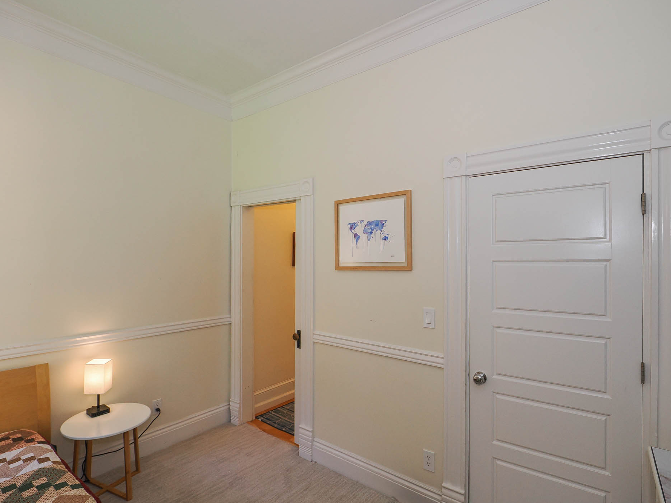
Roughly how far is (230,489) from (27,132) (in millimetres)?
2637

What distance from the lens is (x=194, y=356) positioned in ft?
10.5

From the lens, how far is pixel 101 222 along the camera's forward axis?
2.66 m

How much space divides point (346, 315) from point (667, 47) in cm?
216

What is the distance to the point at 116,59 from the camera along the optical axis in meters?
2.74

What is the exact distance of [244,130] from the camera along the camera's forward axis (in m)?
3.39

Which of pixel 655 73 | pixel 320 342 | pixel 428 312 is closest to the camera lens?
pixel 655 73

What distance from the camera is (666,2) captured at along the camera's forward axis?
155 centimetres

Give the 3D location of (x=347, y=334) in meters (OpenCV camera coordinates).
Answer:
(0.09, 0.59, 2.60)

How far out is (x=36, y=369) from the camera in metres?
2.29

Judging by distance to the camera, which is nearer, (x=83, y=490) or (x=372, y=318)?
(x=83, y=490)

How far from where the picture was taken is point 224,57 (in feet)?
9.03

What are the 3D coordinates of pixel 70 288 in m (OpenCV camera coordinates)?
(-1.79, 0.25, 2.50)

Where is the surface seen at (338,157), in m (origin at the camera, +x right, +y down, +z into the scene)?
(0.02, -0.68, 2.65)

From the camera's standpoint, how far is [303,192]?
2860 mm

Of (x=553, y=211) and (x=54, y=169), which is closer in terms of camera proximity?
(x=553, y=211)

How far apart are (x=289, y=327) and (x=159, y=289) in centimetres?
153

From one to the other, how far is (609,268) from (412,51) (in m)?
1.66

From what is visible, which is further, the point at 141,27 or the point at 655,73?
the point at 141,27

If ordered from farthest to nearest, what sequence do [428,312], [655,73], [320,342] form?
[320,342]
[428,312]
[655,73]

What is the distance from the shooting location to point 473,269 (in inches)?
79.2

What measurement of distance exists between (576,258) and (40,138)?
321 cm

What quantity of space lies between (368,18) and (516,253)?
169 cm
